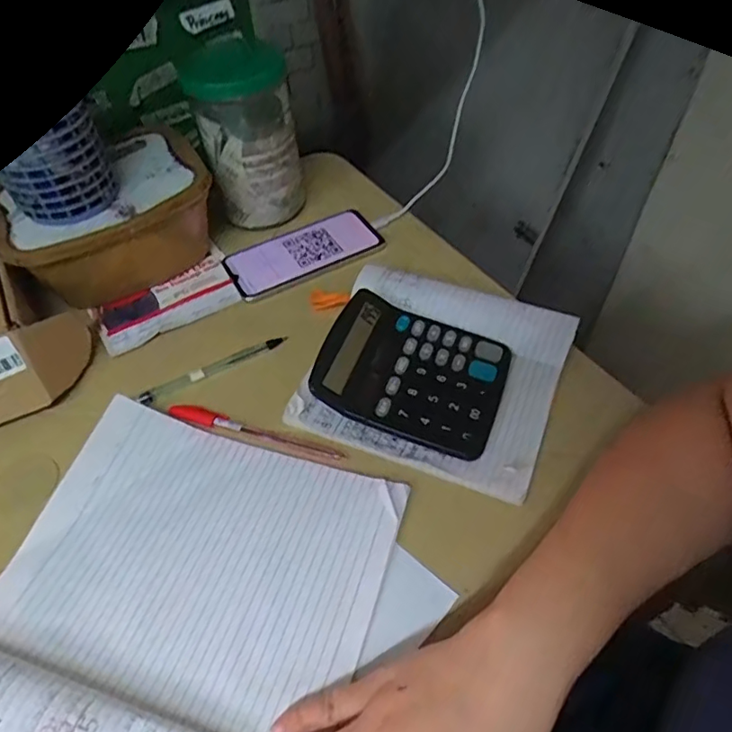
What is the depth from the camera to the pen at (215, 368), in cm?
49.4
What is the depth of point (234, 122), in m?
0.526
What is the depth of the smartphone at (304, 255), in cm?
58.2
